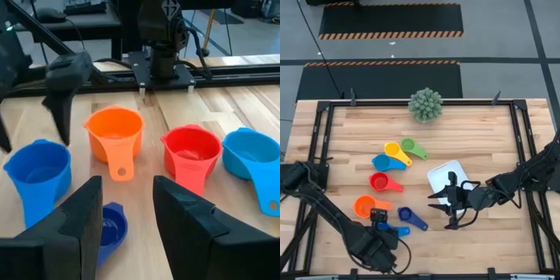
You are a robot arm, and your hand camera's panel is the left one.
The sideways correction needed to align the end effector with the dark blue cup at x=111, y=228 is 0.9 centimetres to the left.
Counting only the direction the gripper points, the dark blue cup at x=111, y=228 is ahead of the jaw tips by 13.5 centimetres.
